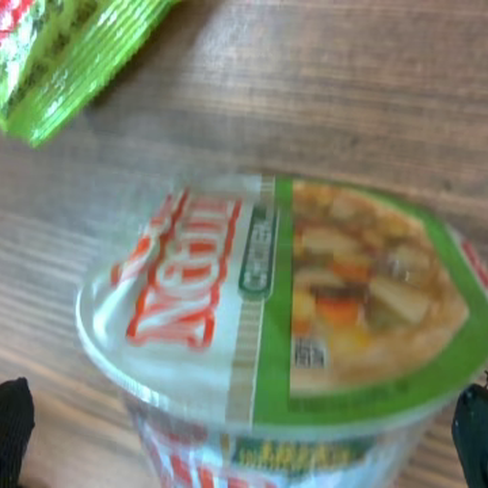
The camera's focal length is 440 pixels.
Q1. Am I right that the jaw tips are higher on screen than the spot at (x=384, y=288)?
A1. No.

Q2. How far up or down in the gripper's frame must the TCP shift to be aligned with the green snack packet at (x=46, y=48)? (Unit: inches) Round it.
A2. Move 3 inches up.

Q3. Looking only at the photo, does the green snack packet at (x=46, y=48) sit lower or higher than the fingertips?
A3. The green snack packet at (x=46, y=48) is higher in the photo.

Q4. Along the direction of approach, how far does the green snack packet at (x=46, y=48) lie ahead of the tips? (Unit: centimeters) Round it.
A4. Estimated 7 centimeters.

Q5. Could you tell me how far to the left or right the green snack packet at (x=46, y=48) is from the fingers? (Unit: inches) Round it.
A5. Should be 2 inches left.

